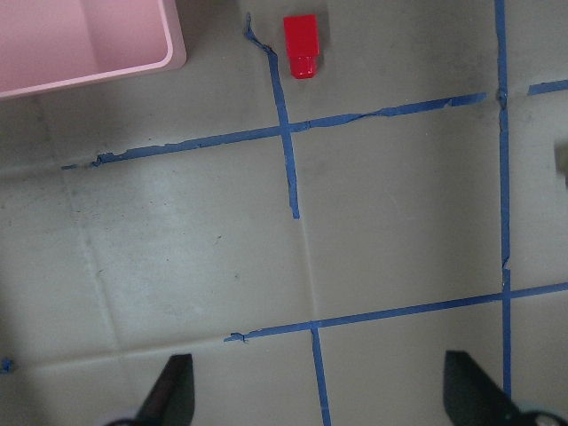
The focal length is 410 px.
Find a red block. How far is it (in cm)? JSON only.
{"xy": [302, 43], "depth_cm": 40.2}
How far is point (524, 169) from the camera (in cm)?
46.8
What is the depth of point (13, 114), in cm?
44.2
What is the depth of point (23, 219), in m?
0.470
